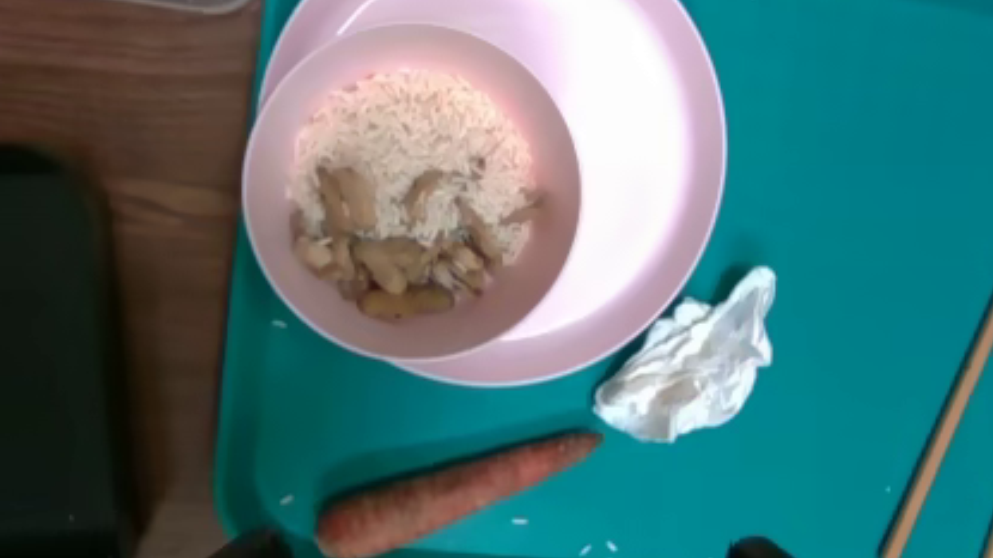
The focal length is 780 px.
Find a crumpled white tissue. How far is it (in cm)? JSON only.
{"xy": [687, 358], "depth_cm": 33.4}
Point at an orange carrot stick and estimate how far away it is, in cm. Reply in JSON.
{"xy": [458, 494], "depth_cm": 32.7}
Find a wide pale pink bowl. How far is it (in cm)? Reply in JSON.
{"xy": [630, 75], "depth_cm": 32.1}
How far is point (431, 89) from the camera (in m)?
0.298
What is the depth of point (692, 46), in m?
0.310
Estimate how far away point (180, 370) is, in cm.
32.1
